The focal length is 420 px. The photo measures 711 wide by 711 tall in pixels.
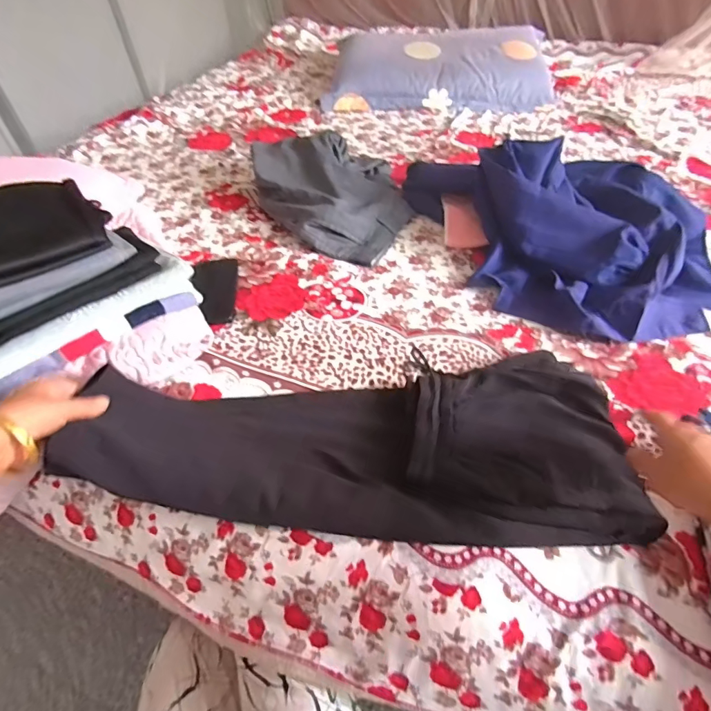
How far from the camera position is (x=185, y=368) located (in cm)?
58.7

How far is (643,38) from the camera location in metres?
1.321

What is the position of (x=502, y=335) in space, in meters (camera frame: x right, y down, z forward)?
(0.221, -0.030, 0.631)

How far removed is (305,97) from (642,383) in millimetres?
1230

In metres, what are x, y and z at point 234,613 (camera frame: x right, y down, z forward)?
(-0.123, 0.262, 0.424)

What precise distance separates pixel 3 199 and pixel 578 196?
817 millimetres

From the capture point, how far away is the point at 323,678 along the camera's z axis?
0.399m

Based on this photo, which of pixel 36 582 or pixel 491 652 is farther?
pixel 36 582

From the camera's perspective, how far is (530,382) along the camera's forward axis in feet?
1.779

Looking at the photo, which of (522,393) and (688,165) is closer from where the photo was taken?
(522,393)

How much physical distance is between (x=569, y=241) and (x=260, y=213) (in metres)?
0.582

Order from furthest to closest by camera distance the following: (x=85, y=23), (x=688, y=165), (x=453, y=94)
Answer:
(x=85, y=23) > (x=453, y=94) > (x=688, y=165)

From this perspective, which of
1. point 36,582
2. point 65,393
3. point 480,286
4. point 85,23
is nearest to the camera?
point 65,393

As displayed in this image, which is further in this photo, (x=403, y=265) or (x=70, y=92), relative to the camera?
(x=70, y=92)

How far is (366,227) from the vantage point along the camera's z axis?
788mm

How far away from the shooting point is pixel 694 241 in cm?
77.1

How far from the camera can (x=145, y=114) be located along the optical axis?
3.878 feet

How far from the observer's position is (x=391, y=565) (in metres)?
0.409

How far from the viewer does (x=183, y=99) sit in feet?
4.175

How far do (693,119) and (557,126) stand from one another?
356 millimetres

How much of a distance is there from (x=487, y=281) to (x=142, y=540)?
610mm

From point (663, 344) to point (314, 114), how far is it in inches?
42.49

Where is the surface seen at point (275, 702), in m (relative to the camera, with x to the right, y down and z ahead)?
(-0.077, 0.332, 0.400)
